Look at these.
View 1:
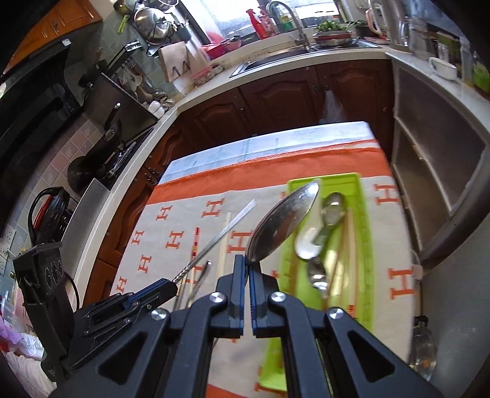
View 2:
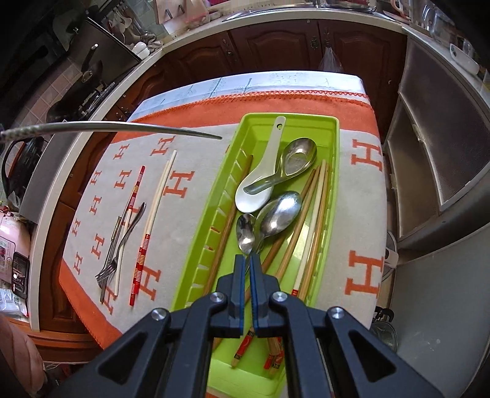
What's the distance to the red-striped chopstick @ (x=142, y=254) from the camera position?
23.3 cm

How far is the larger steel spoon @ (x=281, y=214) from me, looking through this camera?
18.3 cm

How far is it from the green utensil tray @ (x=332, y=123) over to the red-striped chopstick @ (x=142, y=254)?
30.1 cm

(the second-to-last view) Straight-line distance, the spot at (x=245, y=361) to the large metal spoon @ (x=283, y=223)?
22.6 cm

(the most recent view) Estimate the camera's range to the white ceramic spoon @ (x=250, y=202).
20.4 cm

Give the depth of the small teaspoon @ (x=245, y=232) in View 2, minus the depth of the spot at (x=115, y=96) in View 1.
-45.4 cm

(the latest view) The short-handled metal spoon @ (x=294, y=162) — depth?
20.3 cm

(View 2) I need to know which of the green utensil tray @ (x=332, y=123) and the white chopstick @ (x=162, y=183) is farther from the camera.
The white chopstick

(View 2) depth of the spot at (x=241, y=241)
19.0 cm

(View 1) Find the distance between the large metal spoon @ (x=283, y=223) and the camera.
11.1 cm

